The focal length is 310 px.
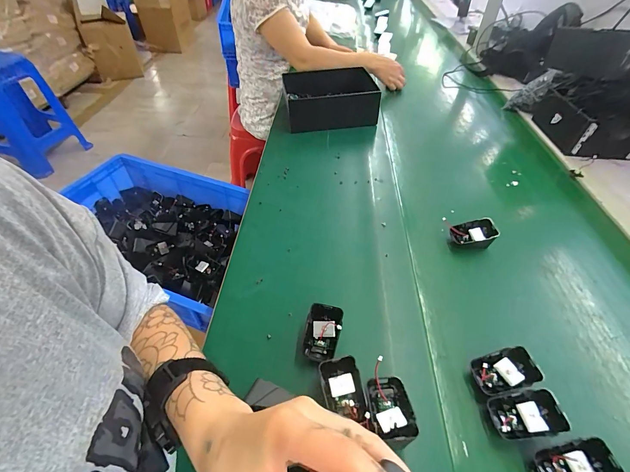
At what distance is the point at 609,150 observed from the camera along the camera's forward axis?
0.739 meters

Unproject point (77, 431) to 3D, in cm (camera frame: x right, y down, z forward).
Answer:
(-14.1, 11.6, 18.6)

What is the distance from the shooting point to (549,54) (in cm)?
84.1

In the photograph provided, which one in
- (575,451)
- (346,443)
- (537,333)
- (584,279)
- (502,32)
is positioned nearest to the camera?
(346,443)

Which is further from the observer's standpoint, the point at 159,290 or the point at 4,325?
the point at 159,290

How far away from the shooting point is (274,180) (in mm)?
672

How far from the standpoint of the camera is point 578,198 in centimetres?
66.7

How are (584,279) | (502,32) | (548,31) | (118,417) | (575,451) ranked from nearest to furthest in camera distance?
(118,417) < (575,451) < (584,279) < (548,31) < (502,32)

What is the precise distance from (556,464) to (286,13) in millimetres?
1092

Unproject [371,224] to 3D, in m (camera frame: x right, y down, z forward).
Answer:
(0.104, -0.022, 0.576)

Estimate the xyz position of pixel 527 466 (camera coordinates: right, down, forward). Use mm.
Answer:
(225, 245, 333)

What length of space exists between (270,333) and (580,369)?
0.403 meters

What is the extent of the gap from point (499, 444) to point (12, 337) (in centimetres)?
44.4

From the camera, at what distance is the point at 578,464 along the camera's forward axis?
1.037 ft

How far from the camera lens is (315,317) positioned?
0.413m

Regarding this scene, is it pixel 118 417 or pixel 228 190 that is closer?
pixel 118 417

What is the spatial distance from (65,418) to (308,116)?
0.728 meters

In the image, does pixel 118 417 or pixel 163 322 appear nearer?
pixel 118 417

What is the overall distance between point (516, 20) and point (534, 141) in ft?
3.236

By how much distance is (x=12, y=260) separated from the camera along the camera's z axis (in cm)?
18.1

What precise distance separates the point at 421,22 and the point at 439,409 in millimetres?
2349

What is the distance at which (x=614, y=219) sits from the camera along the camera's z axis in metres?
0.614

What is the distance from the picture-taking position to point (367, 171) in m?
0.676
